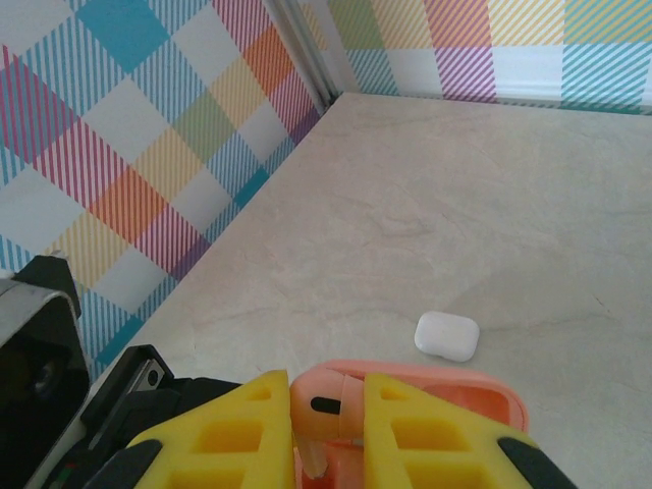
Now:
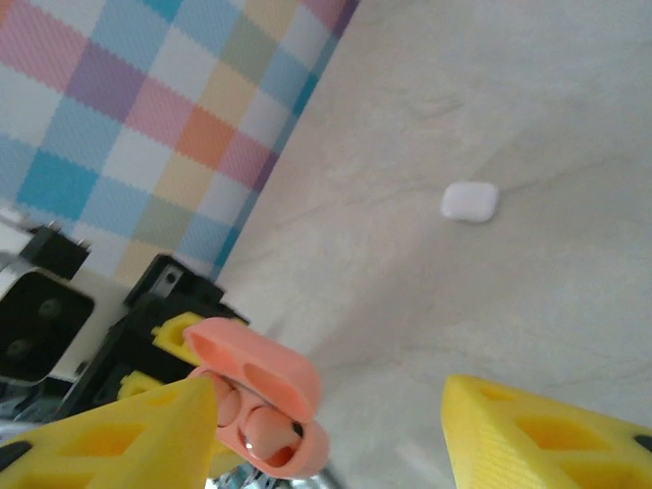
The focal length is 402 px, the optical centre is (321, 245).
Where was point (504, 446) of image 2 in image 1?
on the gripper
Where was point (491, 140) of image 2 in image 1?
[465, 272]
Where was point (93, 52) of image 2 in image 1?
[20, 75]
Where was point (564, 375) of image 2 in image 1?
out of view
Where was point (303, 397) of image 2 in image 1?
moved
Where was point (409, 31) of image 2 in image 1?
[375, 150]
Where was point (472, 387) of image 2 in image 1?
on the gripper
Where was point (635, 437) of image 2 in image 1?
on the gripper
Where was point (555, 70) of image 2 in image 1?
[527, 218]
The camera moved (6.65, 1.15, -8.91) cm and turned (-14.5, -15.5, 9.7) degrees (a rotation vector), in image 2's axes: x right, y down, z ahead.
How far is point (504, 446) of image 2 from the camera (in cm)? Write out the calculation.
Same point in image 1: it moves with the camera, so can't triangulate
Depth by eye: about 6.2 cm
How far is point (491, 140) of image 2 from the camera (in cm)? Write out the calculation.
Same point in image 1: (465, 272)
Lens distortion: small
Corrected for the turn = (465, 272) rotated by (14.5, 15.5, -9.7) degrees = (604, 125)
Shift in x = 604 - 491 = 113 px
Pixels from centre = 604 - 321 = 283 px
Depth = (focal length * move right - pixels from centre * move ahead) / shift = (402 * 6.65 - 283 * (-8.91)) / 113 = (2673.3 - (-2521.53)) / 113 = 5194.83 / 113 = 46.0 cm
